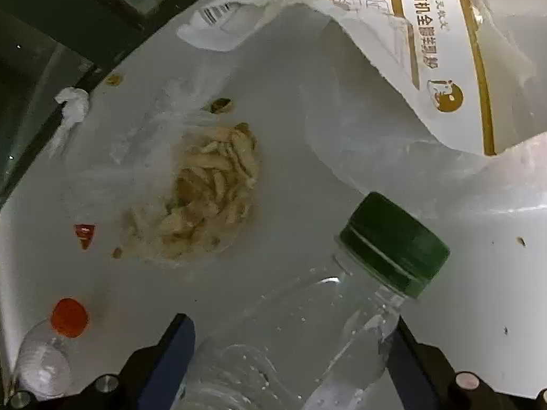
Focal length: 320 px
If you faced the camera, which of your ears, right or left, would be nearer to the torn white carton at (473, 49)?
left

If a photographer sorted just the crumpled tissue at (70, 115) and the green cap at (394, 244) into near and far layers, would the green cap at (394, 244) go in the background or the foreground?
the foreground

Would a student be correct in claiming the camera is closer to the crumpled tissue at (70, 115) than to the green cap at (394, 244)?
no

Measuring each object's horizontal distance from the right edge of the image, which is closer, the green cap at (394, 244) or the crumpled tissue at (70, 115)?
the green cap

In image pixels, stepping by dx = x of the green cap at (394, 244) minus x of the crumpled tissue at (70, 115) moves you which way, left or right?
right

